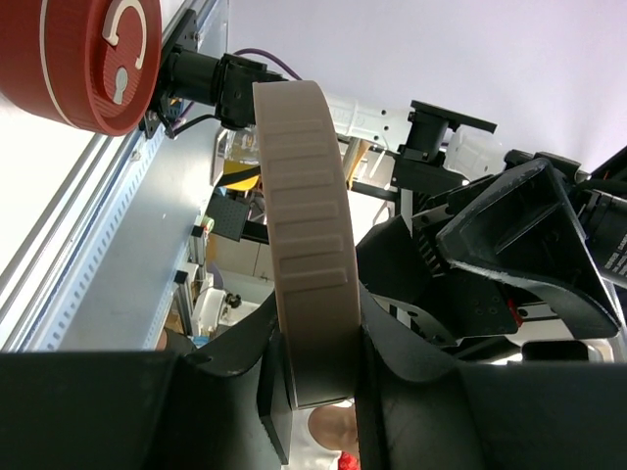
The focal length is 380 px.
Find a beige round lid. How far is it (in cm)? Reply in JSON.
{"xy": [310, 232], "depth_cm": 8.8}
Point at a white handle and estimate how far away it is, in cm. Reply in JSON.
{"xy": [116, 14], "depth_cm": 23.1}
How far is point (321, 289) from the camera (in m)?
0.09
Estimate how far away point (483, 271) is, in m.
0.17
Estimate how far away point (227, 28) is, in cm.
77.8
